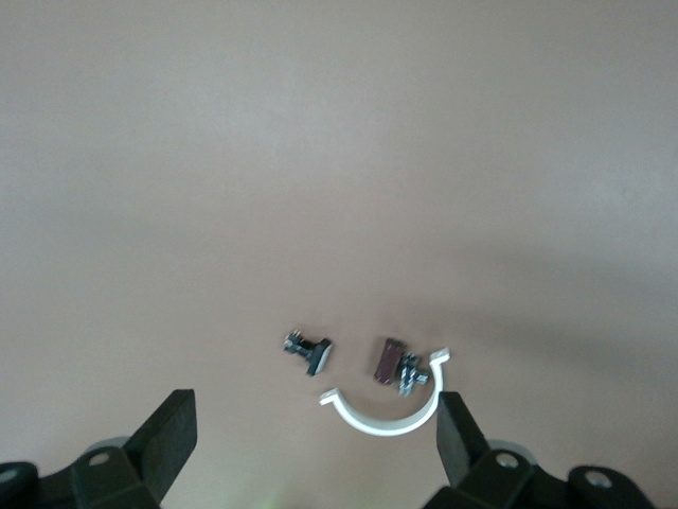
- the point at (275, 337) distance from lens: 616 mm.
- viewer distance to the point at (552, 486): 102 mm.
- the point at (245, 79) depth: 551 mm.
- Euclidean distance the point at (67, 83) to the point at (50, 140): 88 mm.
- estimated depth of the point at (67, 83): 585 mm.
